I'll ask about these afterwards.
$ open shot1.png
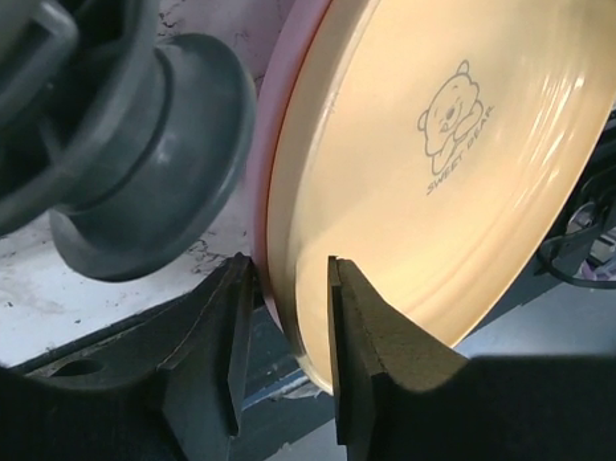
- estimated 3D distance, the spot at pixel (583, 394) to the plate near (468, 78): 7 inches
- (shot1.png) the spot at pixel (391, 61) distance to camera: 6 inches
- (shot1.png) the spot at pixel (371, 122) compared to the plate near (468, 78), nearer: the spot at pixel (371, 122)
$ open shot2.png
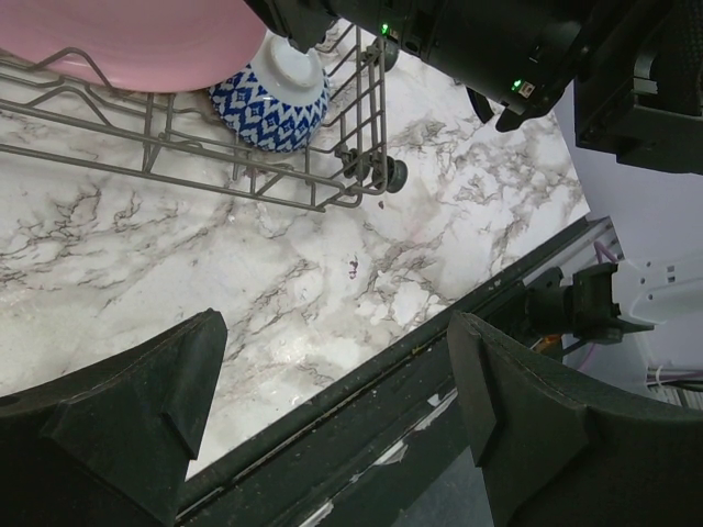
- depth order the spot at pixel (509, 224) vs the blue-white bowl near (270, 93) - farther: the spot at pixel (509, 224)
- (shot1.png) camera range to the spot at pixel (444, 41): 7 inches
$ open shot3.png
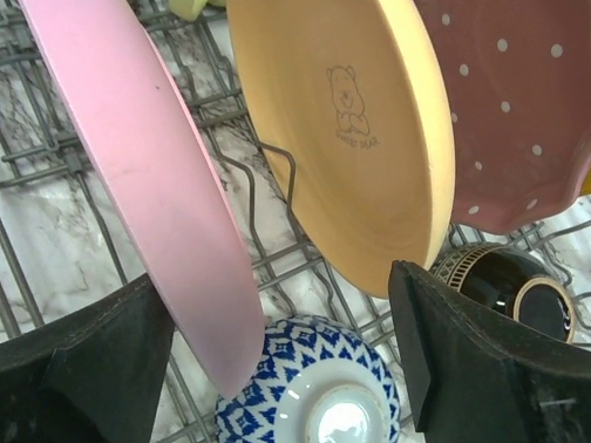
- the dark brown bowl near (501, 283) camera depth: 12 inches
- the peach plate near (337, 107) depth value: 10 inches
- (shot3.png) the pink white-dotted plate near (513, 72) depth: 9 inches
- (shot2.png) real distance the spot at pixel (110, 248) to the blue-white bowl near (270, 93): 7 inches
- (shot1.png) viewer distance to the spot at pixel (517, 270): 10 inches
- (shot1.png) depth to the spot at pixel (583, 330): 20 inches
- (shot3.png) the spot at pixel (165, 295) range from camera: 5 inches
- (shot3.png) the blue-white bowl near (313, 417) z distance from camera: 9 inches
